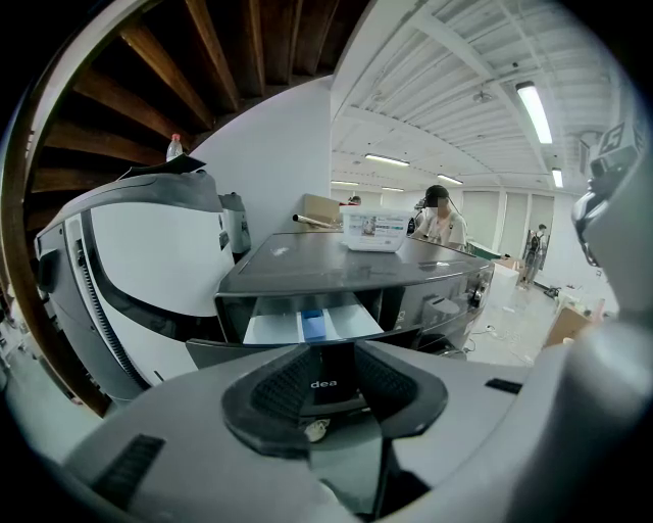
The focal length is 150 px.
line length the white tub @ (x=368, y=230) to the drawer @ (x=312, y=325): 233 millimeters
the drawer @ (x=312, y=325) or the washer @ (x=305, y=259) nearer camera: the drawer
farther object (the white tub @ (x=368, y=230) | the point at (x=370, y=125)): the point at (x=370, y=125)
